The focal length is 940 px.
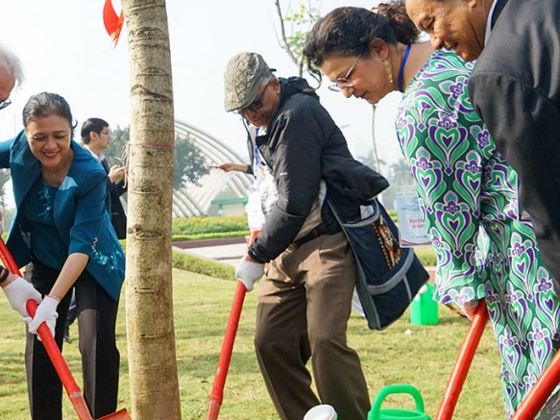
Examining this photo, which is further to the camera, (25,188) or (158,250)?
(25,188)

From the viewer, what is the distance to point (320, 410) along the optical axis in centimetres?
379

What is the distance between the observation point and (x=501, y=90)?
7.64 feet

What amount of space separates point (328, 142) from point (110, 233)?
1.22 m

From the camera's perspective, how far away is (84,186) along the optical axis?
4.69 meters

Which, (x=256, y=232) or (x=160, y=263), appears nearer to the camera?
(x=160, y=263)

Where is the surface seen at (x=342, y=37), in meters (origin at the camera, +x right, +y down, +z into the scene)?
(0.28, -0.78, 4.32)

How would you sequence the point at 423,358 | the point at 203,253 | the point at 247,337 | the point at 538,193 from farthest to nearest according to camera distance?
the point at 203,253, the point at 247,337, the point at 423,358, the point at 538,193

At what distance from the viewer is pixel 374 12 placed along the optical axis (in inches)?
174

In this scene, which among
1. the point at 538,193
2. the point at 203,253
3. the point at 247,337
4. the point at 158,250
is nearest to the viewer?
the point at 538,193

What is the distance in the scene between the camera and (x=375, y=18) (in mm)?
4341

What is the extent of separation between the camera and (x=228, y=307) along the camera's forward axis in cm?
1218

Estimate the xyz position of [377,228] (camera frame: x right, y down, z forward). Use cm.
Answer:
(50, 9, 501)

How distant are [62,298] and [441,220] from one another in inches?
83.5

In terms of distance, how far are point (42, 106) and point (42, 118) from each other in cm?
8

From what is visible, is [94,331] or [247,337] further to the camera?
[247,337]

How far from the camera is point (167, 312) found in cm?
297

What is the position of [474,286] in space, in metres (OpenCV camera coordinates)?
(0.71, 0.28, 3.64)

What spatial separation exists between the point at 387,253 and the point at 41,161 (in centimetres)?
184

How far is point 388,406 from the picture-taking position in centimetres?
719

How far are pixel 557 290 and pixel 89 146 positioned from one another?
21.3 feet

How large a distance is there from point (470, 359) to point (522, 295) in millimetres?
323

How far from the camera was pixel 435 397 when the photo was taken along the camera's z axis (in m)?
6.66
